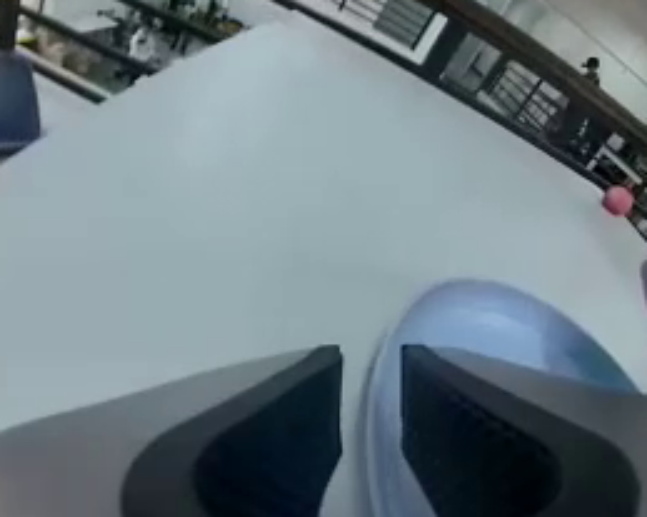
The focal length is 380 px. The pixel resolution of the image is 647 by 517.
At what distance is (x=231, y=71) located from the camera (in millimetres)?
397

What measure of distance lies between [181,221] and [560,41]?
7.131 meters

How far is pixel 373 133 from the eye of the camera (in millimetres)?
460

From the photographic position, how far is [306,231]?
28.0 centimetres

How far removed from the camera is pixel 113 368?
16.2 cm

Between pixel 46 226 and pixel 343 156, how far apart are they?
280 millimetres

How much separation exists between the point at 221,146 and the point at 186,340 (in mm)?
173

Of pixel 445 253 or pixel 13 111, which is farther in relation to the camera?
pixel 13 111

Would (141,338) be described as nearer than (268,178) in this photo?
Yes

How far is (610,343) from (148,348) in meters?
0.444

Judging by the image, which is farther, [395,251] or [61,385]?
[395,251]

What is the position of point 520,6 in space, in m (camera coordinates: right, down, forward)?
(3.211, -3.990, 4.688)

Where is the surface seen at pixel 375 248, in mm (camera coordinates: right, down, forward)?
(42, -7, 303)

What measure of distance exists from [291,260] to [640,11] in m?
7.845

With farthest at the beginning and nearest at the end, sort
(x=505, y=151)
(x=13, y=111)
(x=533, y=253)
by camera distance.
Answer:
(x=505, y=151)
(x=13, y=111)
(x=533, y=253)

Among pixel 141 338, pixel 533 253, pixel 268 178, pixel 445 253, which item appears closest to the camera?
pixel 141 338

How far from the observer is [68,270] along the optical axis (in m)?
0.177

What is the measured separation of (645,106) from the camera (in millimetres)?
4884

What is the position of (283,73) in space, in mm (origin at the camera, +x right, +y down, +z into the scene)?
(-58, -243, 462)

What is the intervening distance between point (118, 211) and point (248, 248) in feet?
0.270

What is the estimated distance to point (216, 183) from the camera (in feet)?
0.880

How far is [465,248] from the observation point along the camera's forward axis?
0.366 metres

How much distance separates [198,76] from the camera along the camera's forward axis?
35.6 cm
